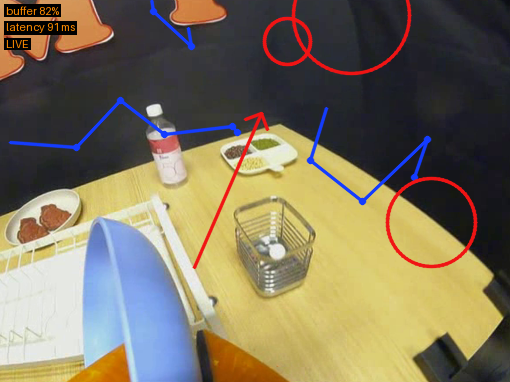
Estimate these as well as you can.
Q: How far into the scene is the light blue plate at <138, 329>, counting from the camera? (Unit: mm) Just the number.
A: 76
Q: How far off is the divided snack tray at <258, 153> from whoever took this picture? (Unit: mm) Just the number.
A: 648
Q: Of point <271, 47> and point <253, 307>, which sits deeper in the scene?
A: point <271, 47>
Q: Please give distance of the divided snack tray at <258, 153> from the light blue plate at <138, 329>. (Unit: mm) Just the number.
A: 592
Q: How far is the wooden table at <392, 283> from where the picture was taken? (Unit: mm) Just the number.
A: 327
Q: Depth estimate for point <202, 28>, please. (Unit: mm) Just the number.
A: 642
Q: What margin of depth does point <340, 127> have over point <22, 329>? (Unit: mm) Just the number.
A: 701
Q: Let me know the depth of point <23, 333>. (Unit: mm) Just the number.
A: 255
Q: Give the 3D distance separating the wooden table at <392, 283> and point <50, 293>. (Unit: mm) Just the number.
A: 492
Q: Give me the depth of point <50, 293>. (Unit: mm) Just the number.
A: 327
